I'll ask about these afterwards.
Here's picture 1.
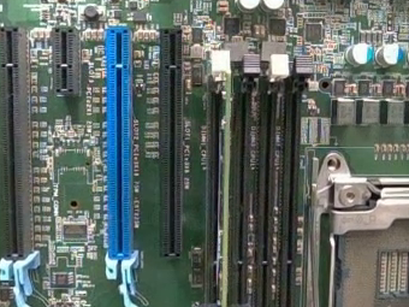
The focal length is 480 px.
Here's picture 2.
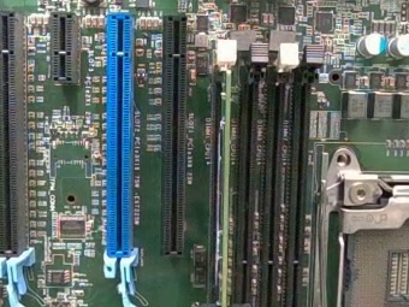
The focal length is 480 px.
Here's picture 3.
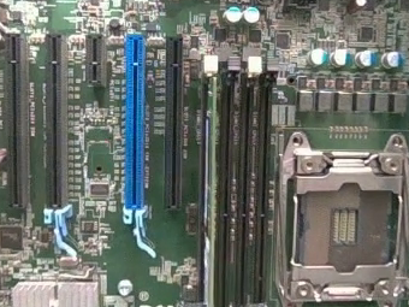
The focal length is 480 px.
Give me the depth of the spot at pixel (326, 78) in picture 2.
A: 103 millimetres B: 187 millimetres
B
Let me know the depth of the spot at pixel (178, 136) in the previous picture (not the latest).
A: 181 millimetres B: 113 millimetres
A
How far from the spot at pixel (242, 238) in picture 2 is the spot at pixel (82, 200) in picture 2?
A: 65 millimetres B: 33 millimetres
A
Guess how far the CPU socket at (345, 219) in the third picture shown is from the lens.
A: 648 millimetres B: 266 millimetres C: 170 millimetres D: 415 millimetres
B
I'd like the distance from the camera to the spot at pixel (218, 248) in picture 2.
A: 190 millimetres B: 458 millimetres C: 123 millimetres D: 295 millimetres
A
